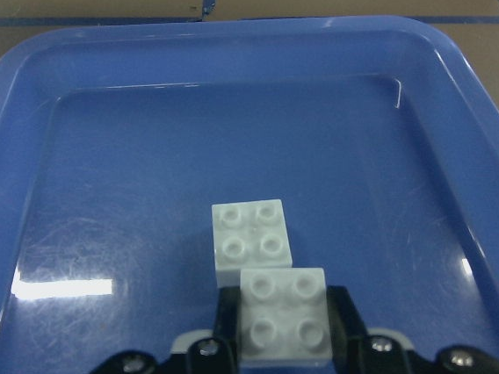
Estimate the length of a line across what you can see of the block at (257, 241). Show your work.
Actual size ≈ 3.1 cm
Opposite edges: (214, 246), (287, 239)
Apparent size = √((287 − 214)² + (246 − 239)²) = 73 px
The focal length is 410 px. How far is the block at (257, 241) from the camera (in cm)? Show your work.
Distance from the camera = focal length × actual size / apparent size = 410 × 3.1 / 73 = 17.4 cm
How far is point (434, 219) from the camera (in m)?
0.203
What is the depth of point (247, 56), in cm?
25.2
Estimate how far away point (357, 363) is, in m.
0.104
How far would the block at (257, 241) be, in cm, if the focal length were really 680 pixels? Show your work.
Distance from the camera = focal length × actual size / apparent size = 680 × 3.1 / 73 = 28.9 cm
